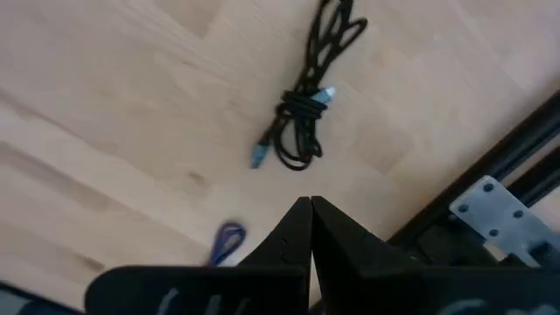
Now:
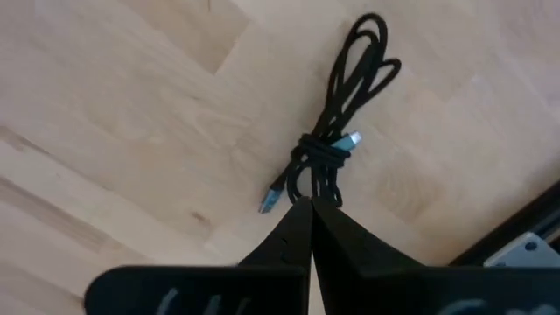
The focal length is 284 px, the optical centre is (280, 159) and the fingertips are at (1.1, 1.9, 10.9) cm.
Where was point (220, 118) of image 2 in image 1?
[209, 80]
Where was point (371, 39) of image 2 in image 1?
[341, 1]
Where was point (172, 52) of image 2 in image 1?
[163, 19]
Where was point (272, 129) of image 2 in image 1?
[257, 87]
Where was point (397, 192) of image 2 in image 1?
[372, 144]
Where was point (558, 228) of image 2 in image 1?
[512, 171]
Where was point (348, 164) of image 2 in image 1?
[326, 116]
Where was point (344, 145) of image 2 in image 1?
[321, 98]
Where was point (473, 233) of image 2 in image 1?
[441, 182]
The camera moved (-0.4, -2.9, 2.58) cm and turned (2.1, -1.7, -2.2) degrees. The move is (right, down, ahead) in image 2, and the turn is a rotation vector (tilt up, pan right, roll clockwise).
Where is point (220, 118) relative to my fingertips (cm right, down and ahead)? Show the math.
In image 1: (209, 80)
Lens distortion: small
Without the rotation = (209, 80) rotated by (-2.1, 1.7, 2.2) degrees = (221, 89)
Parallax in y = 89 - 118 = -29 px
Pixels from centre = 89 - 159 = -70 px
Depth = (focal length * move down - pixels from centre * move ahead) / parallax = (284 * (-2.9) - (-70) * 2.58) / (-29) = (-823.6 - (-180.6)) / (-29) = -643 / (-29) = 22.2 cm
Right of the camera = (x - centre x) * depth / focal length = (220 - 280) * 22.2 / 284 = -4.7 cm
Down from the camera = (y - centre y) * depth / focal length = (118 - 159) * 22.2 / 284 = -3.2 cm
From the fingertips = (right, down, depth) - fingertips = (-4.7, -3.2, 22.2) - (1.1, 1.9, 10.9) = (-5.8, -5.1, 11.3) cm
If I closed now, would that point be between the fingertips? no
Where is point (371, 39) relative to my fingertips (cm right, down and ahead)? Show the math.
In image 1: (341, 1)
Lens distortion: small, but the point shifts too little to triangulate reliably
Estimated depth: about 19.2 cm
Right of the camera = (x - centre x) * depth / focal length = (371 - 280) * 19.2 / 284 = 6.2 cm
Down from the camera = (y - centre y) * depth / focal length = (39 - 159) * 19.2 / 284 = -8.1 cm
From the fingertips = (right, down, depth) - fingertips = (6.2, -8.1, 19.2) - (1.1, 1.9, 10.9) = (5.1, -10.0, 8.3) cm
If I closed now, would that point be between the fingertips? no
